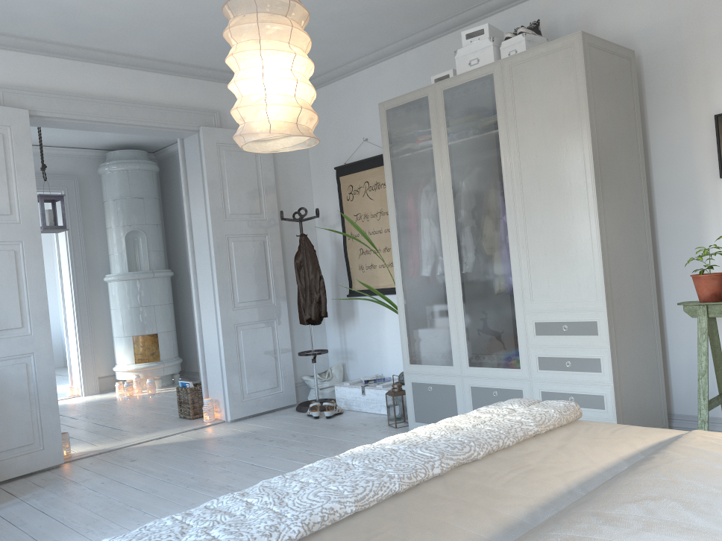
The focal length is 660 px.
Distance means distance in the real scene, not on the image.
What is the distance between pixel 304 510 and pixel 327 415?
373 cm

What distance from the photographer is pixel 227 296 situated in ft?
17.2

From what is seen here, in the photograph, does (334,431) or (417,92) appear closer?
(417,92)

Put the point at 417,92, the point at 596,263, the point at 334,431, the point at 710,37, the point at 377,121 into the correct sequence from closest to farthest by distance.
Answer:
the point at 596,263, the point at 710,37, the point at 417,92, the point at 334,431, the point at 377,121

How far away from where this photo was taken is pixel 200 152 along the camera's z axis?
5278 mm

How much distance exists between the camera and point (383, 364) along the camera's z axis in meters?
5.53

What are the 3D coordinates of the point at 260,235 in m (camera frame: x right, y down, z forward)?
(-0.84, -0.29, 5.52)

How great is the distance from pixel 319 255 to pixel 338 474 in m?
4.56

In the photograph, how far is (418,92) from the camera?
4.11 m

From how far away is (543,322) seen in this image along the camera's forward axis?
3.59 metres

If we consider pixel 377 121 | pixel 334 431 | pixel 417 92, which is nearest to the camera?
pixel 417 92

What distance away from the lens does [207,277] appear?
530cm

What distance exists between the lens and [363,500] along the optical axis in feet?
4.59

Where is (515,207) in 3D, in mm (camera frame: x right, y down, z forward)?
(850, -348, 3664)

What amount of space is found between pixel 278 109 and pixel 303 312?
3146mm

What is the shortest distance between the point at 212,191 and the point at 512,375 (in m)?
2.79

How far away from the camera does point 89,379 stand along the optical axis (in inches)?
294

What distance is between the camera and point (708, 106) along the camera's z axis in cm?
362

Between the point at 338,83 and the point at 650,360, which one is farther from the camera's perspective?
the point at 338,83

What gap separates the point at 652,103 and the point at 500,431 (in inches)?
109

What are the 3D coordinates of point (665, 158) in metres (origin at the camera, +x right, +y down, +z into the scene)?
(1.74, -0.64, 3.80)

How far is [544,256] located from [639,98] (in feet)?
3.84

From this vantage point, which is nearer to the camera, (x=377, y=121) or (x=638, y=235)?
(x=638, y=235)
